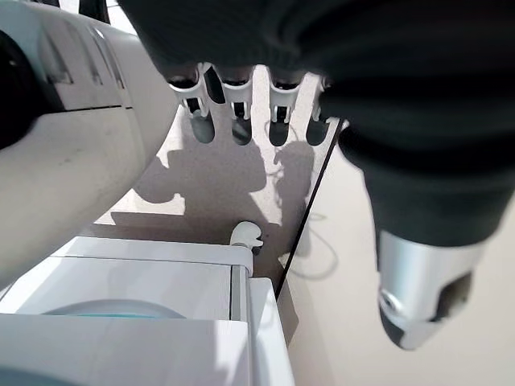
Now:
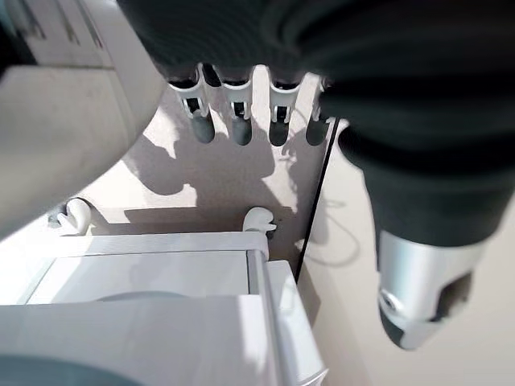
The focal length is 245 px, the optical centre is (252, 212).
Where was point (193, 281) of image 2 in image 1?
[174, 292]
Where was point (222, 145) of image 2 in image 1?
[217, 157]
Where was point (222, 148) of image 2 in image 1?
[217, 160]
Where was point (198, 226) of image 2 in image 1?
[184, 235]
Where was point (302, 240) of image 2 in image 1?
[286, 254]
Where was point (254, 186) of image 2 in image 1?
[245, 201]
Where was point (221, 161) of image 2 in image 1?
[214, 173]
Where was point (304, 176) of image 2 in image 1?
[294, 196]
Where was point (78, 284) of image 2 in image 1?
[54, 286]
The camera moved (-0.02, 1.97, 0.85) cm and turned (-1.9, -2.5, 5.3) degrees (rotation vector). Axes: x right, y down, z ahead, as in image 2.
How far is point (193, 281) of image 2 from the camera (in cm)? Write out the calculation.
Match in image 1: (174, 292)
Lens distortion: small
Corrected for the turn = (174, 292) rotated by (1.9, 2.5, -5.3) degrees = (193, 288)
Parallax in y = 288 - 281 = 7 px, too small to triangulate
Depth ≈ 56.6 cm
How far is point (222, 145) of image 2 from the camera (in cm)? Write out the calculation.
Match in image 1: (217, 157)
Lens distortion: small
Corrected for the turn = (217, 157) rotated by (1.9, 2.5, -5.3) degrees = (222, 152)
Parallax in y = 152 - 145 = 7 px, too small to triangulate
Depth ≈ 69.0 cm
